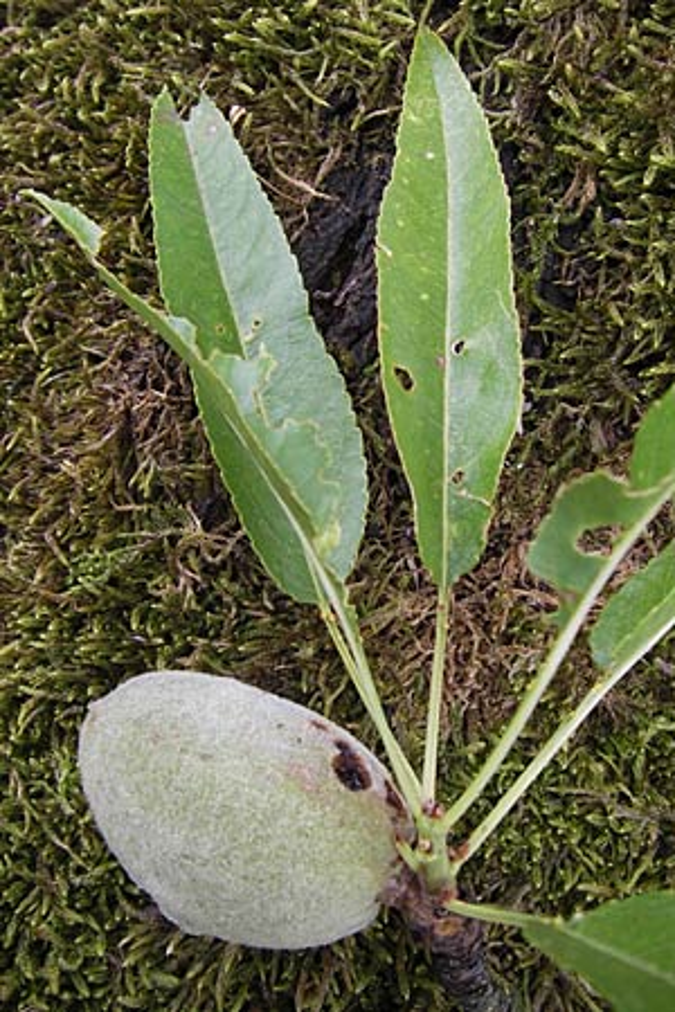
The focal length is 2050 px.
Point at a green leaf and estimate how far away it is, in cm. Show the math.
Location: (446, 309)
Edge pixels: (433, 34), (455, 579)
Span in pixels = √((455 - 433)² + (579 - 34)²) = 545 px
True span ≈ 6.4 cm
Depth = focal length · true span / span in pixels = 2050 · 6.4 / 545 = 24.1 cm
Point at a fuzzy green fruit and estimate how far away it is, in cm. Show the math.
Location: (241, 810)
Edge pixels: (86, 720), (381, 891)
Span in pixels = √((381 - 86)² + (891 - 720)²) = 341 px
True span ≈ 3.7 cm
Depth = focal length · true span / span in pixels = 2050 · 3.7 / 341 = 22.2 cm
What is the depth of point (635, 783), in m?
0.255
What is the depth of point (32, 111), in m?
0.281
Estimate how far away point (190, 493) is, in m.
0.265
